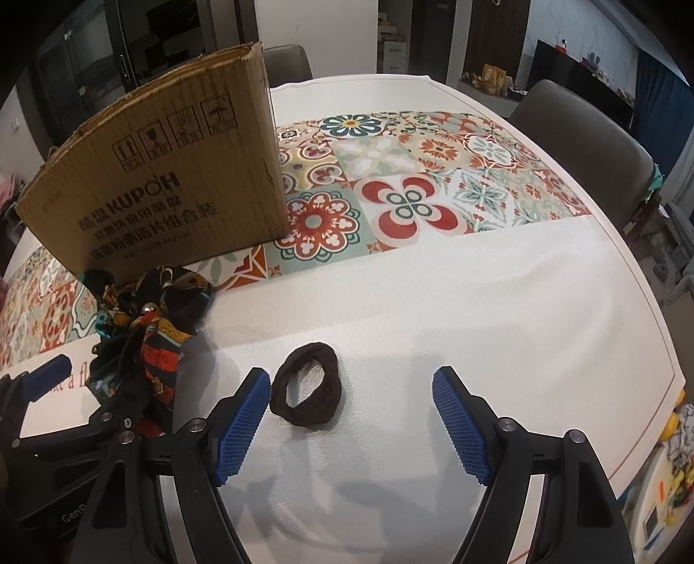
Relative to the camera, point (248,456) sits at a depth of 0.139 m.
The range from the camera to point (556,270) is 0.206 m.
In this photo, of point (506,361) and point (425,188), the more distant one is point (425,188).
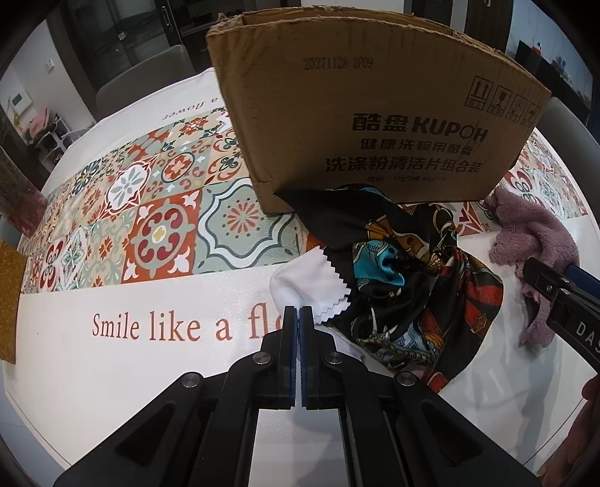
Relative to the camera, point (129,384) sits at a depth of 0.142 m.
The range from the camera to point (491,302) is 0.104 m.
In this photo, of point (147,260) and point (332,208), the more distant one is point (147,260).
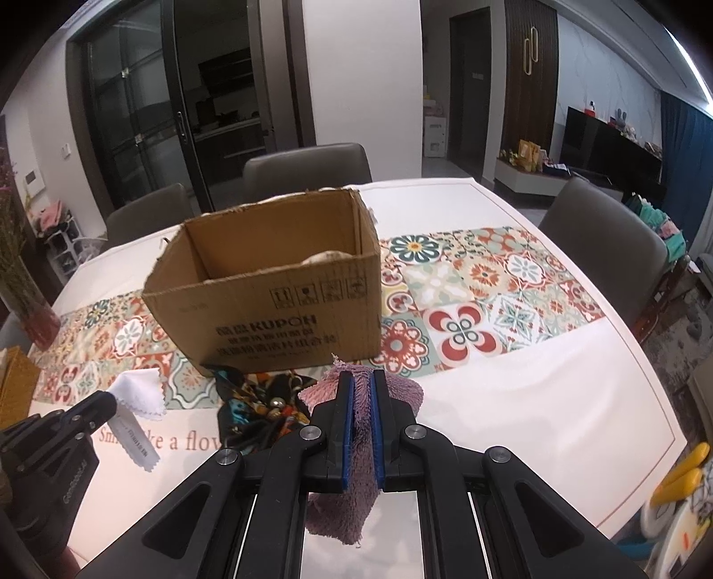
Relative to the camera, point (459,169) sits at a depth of 2.990 m.
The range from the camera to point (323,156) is 0.707 m.
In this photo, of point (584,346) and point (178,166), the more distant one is point (178,166).
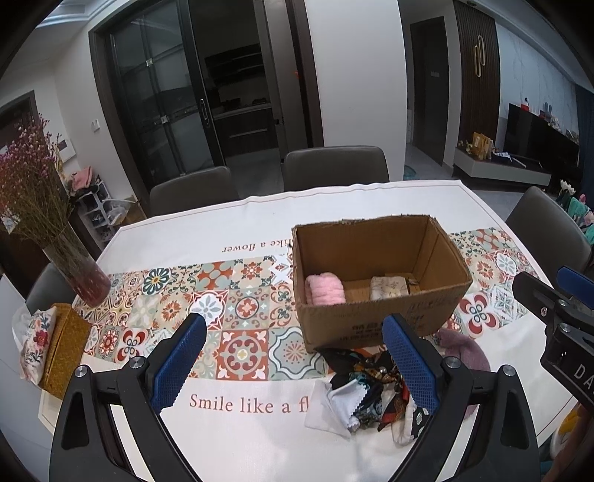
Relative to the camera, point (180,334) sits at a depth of 0.088 m.
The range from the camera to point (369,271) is 0.425 m.
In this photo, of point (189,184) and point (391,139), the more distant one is point (391,139).
